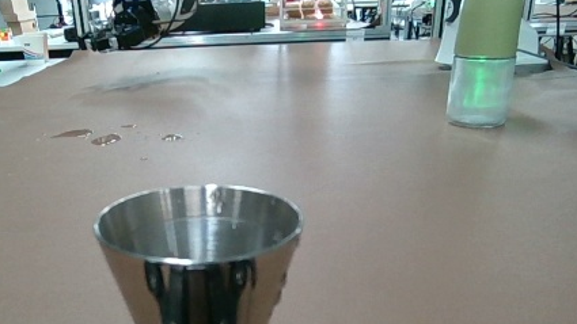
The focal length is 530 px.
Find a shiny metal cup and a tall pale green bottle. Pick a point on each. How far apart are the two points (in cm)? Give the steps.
Shiny metal cup: pixel (223, 279), depth ≈ 10.4 cm
Tall pale green bottle: pixel (485, 49), depth ≈ 62.3 cm
Difference across the image ≈ 36.8 cm
Depth difference = 62.3 - 10.4 = 51.9 cm
Straight-line distance = sqrt(difference across the image^2 + depth difference^2) = sqrt(36.8^2 + 51.9^2) = 63.6 cm
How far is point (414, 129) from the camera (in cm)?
66.7
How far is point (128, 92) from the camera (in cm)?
98.7
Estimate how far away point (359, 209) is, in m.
0.431
